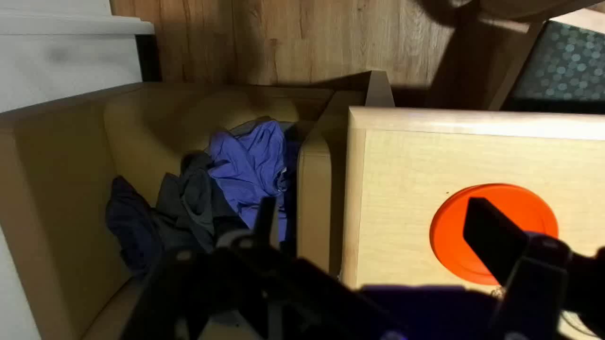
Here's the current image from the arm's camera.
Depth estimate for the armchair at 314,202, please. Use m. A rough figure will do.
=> 0.59 metres
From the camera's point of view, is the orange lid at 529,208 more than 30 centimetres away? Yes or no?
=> yes
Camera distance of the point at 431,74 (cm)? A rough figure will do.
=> 116 centimetres
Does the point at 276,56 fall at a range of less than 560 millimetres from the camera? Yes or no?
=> no
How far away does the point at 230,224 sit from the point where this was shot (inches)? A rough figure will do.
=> 30 inches
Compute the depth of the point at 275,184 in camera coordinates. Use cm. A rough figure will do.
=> 71 centimetres
